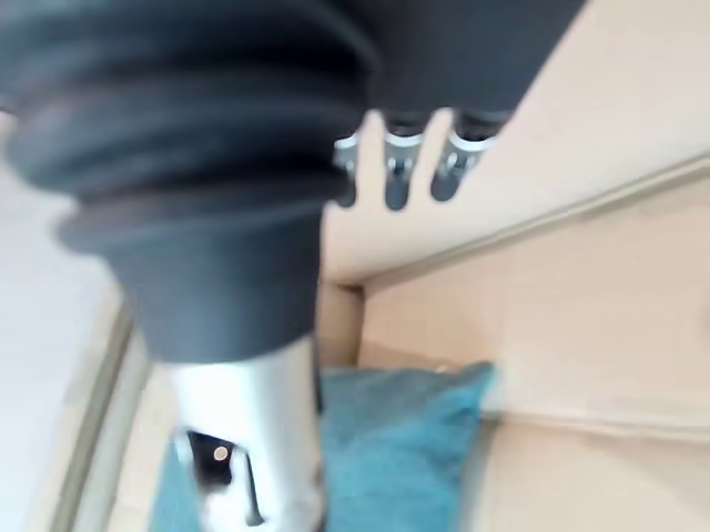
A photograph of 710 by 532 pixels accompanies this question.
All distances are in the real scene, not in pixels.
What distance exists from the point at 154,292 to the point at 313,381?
0.035m

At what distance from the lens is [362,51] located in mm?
56

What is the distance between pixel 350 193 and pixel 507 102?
0.053 meters

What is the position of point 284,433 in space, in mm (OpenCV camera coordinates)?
(-12, 30, 65)

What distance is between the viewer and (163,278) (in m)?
0.055

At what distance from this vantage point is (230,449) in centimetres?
6.5

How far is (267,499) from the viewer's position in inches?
2.63

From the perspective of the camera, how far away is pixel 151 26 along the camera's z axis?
41 mm

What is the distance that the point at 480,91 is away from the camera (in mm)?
79

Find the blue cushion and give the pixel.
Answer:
[393, 444]

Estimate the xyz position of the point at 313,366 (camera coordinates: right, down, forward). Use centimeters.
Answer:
(-0.7, 1.8, 7.0)

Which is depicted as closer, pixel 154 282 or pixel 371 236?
pixel 154 282

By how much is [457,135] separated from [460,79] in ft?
0.159

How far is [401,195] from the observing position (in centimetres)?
17.7

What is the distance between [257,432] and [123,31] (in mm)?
64

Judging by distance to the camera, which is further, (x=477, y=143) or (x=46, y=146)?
(x=477, y=143)

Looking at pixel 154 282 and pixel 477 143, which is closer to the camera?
pixel 154 282

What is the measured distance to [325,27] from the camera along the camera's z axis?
49 millimetres
